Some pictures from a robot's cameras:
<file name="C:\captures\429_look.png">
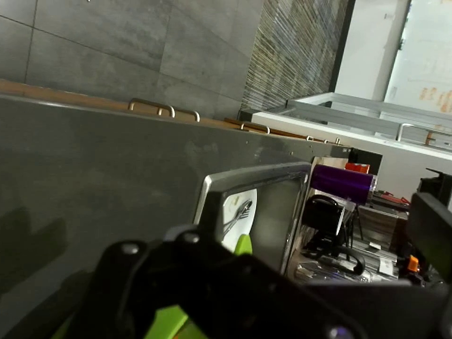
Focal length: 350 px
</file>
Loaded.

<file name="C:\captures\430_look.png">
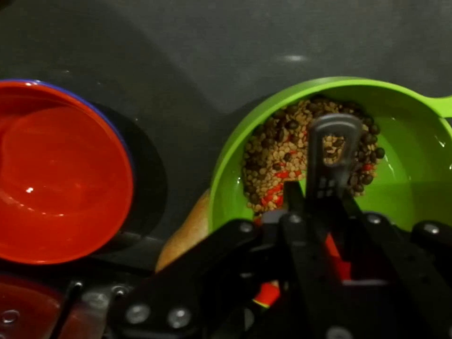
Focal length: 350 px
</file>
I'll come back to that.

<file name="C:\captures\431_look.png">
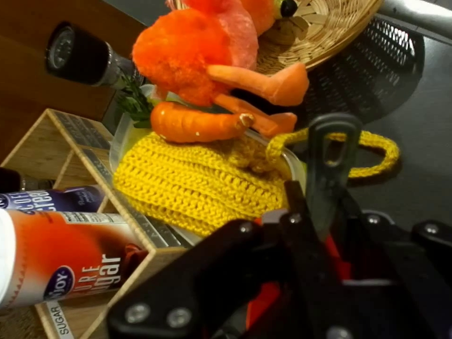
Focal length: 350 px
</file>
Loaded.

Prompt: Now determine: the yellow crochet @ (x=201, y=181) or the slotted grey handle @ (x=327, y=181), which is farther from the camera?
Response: the yellow crochet

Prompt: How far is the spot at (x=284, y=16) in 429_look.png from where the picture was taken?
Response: approximately 2.65m

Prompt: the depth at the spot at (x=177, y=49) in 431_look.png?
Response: approximately 0.27m

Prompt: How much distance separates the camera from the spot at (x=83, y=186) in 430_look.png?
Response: approximately 0.31m

